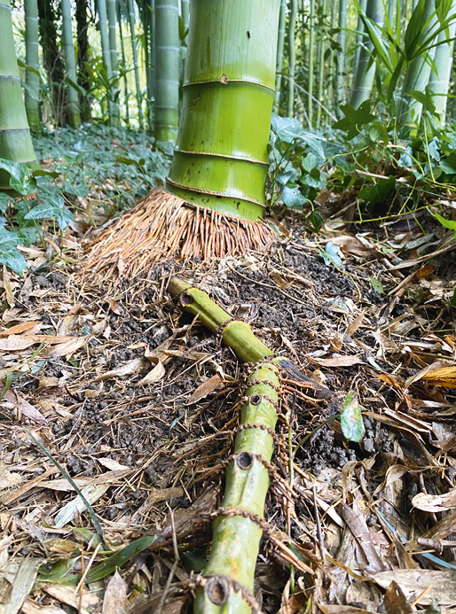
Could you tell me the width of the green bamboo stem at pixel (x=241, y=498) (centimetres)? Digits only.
2.6
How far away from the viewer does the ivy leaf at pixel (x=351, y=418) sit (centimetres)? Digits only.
46.4
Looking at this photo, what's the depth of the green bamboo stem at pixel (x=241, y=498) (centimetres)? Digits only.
40.6
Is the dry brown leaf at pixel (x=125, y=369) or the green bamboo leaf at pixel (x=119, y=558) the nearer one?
green bamboo leaf
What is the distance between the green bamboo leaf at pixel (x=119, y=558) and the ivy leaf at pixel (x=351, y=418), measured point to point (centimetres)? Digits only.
19.6
